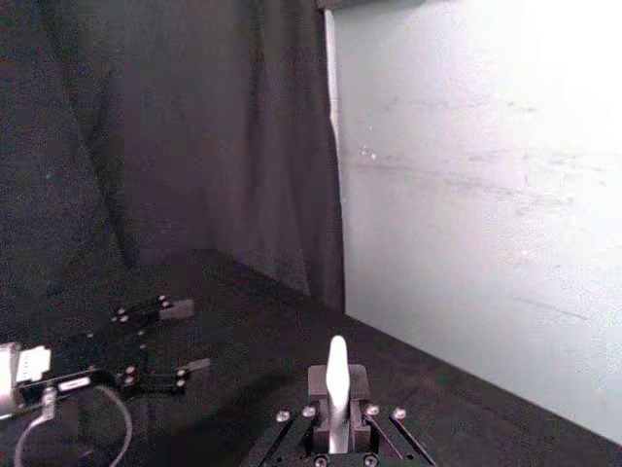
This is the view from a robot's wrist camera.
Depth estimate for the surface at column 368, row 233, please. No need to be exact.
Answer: 90 cm.
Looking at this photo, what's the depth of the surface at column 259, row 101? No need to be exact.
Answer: 81 cm.
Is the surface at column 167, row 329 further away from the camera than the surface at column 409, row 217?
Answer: Nope.
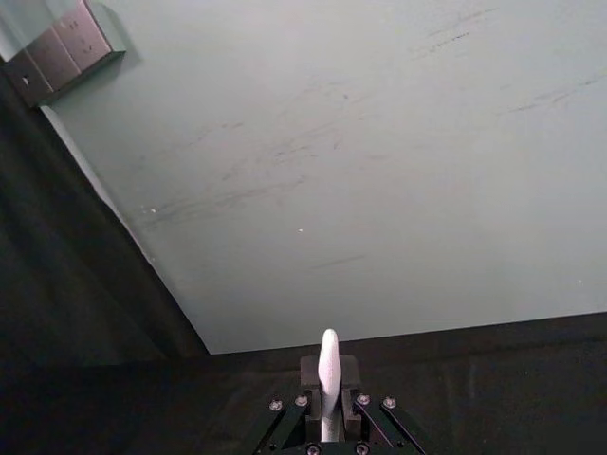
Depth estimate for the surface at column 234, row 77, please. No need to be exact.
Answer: 66 cm.
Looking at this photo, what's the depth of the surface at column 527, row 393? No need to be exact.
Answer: 31 cm.
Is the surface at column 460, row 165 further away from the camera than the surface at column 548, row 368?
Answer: Yep.
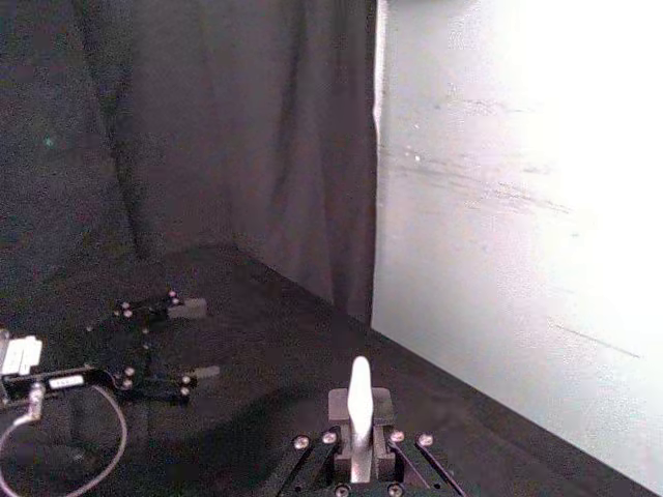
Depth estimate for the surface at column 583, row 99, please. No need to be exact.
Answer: 57 cm.
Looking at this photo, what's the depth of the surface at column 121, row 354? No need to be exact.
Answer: 33 cm.
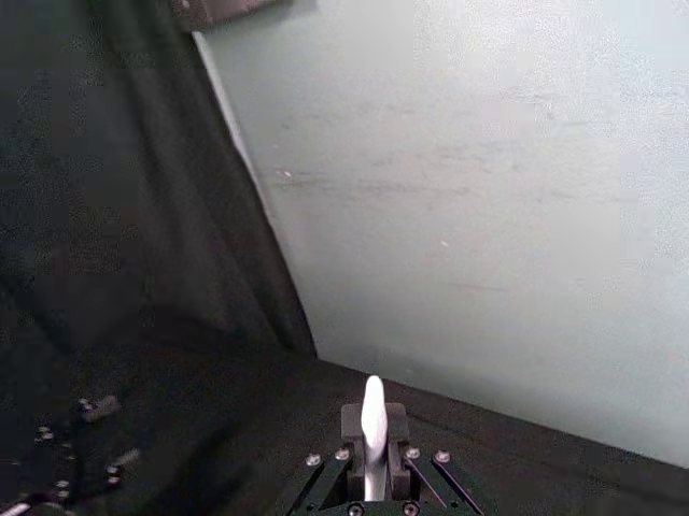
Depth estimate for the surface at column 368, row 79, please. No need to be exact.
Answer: 68 cm.
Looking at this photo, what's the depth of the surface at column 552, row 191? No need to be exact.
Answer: 62 cm.
